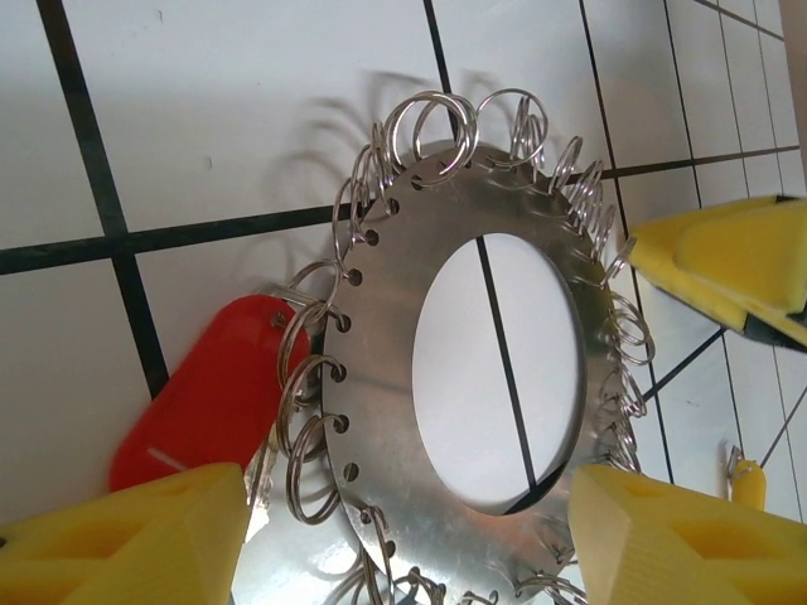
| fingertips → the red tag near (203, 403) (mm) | 42 |
